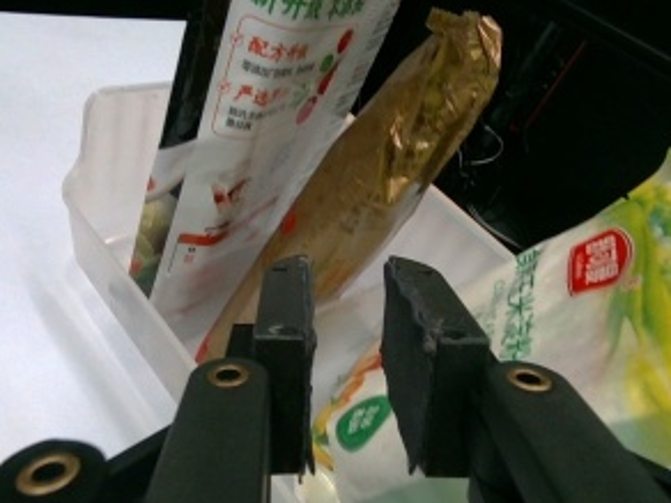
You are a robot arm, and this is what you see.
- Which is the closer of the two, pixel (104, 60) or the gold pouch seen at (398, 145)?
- The gold pouch seen at (398, 145), by the look of it.
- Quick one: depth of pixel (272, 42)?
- 15 cm or so.
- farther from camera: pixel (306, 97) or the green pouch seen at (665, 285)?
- Pixel (306, 97) is the farther one.
